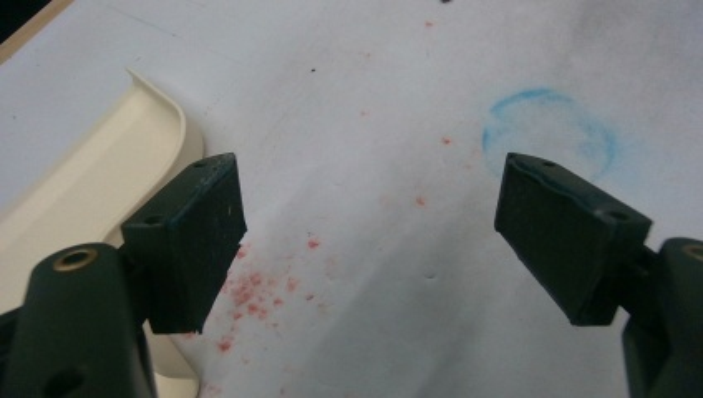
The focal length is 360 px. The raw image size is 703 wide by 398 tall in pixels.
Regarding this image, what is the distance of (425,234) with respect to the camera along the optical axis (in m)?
0.135

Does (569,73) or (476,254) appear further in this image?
(569,73)

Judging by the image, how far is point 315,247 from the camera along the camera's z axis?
0.145m

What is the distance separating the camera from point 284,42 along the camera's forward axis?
0.208 meters

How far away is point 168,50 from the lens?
0.782 ft

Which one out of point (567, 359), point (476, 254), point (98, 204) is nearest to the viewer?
point (567, 359)

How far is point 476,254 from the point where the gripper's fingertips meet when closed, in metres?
0.050

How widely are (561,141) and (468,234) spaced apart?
0.051m

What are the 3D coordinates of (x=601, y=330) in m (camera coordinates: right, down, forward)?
(0.075, 0.040, 0.107)

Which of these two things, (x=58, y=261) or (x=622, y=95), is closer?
(x=58, y=261)

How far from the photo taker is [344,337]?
5.00 inches

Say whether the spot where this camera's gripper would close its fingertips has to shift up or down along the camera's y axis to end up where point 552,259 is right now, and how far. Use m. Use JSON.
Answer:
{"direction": "down", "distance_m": 0.018}

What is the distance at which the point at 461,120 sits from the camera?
153 mm

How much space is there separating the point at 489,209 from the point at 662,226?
0.172 feet

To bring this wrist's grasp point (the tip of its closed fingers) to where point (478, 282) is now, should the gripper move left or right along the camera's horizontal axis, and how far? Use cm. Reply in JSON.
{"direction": "right", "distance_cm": 3.9}

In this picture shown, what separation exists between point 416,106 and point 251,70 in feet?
0.335

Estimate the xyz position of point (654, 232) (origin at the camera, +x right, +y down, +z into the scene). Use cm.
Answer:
(9.7, 1.1, 11.5)

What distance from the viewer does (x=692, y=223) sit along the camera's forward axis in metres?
0.113

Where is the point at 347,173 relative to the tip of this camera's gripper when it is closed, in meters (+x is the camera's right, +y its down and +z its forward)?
(-0.007, -0.007, 0.049)

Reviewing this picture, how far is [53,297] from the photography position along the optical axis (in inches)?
2.35

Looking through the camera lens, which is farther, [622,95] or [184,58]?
[184,58]

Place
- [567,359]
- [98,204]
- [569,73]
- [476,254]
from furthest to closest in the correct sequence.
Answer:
1. [98,204]
2. [569,73]
3. [476,254]
4. [567,359]

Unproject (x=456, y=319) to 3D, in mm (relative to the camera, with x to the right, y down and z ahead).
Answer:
(35, 40, 120)

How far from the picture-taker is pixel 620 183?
12.4cm

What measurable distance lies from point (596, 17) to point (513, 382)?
0.509 feet

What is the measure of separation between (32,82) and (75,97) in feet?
0.201

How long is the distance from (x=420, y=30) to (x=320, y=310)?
14.4 centimetres
